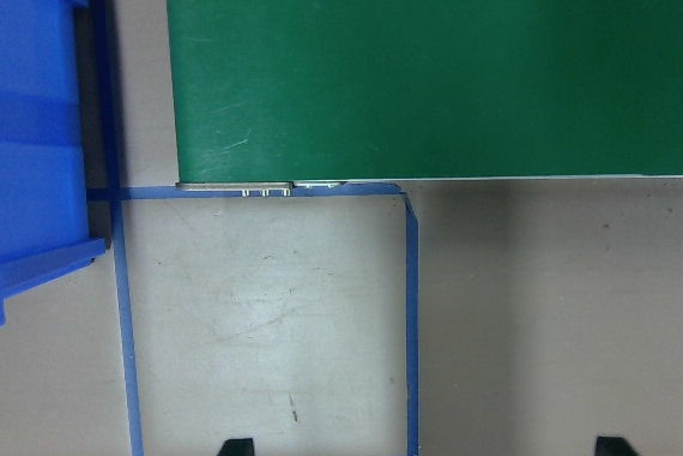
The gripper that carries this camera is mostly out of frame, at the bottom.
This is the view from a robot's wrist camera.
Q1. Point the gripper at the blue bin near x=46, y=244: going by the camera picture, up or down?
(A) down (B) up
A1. (B)

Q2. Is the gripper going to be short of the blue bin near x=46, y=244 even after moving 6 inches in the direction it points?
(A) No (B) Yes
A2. (B)

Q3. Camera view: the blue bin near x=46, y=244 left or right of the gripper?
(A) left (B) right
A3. (A)

